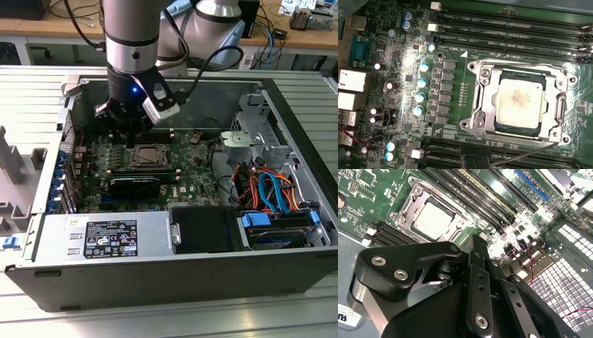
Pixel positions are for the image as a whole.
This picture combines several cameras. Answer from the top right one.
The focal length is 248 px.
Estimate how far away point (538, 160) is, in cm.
22.3
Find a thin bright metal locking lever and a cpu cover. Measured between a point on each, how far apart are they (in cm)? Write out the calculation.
Thin bright metal locking lever: pixel (523, 155), depth: about 22.1 cm
Cpu cover: pixel (482, 98), depth: about 22.7 cm
Gap across the image: about 6.2 cm
Depth gap = 22.7 - 22.1 = 0.6 cm
Distance = sqrt(gap across the image^2 + depth gap^2) = sqrt(6.2^2 + 0.6^2) = 6.2 cm
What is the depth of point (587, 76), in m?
0.228
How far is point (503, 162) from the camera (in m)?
0.221
